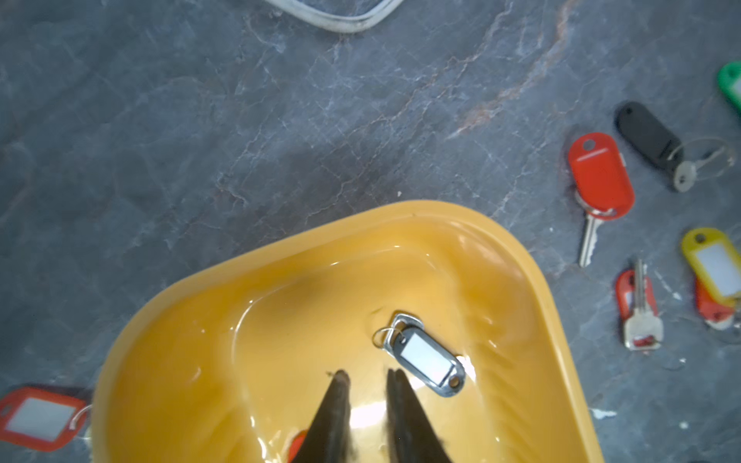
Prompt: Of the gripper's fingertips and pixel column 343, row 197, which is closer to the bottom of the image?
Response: the gripper's fingertips

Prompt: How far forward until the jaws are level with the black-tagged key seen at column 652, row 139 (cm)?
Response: 10.6 cm

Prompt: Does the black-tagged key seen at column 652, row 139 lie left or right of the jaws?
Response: right

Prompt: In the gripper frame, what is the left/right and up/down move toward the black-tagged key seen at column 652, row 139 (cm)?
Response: right: 17.7 cm, up: 6.4 cm

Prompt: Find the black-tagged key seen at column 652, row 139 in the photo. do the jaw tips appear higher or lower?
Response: lower

